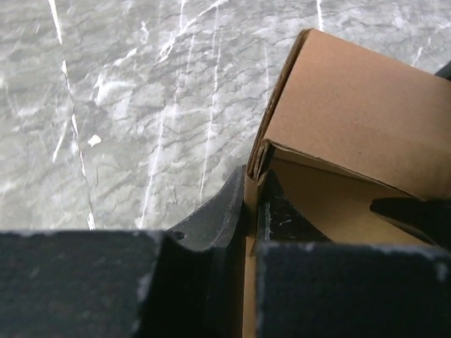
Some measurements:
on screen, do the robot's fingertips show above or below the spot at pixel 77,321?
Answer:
above
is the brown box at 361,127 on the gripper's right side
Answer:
yep
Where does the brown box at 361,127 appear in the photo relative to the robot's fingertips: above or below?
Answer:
above
